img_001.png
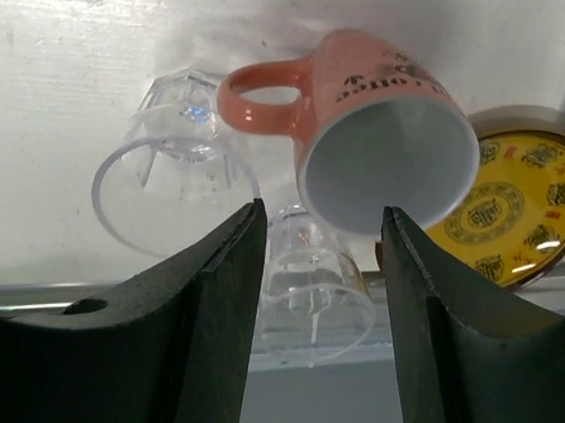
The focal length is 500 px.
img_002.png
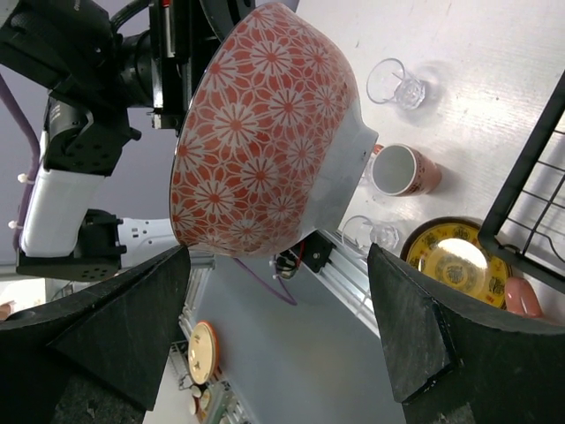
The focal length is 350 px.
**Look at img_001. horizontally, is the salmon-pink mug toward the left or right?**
Right

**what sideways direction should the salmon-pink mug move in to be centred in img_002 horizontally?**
Left

